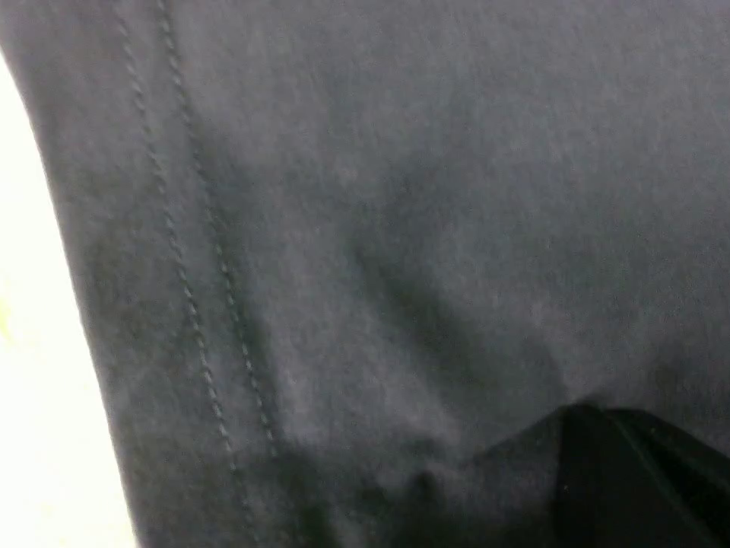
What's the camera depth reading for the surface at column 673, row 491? 0.091 metres
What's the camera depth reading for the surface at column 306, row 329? 0.112 metres
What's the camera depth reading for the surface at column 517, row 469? 0.115 metres
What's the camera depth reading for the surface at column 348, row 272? 0.112 metres
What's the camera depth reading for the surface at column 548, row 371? 0.113 metres
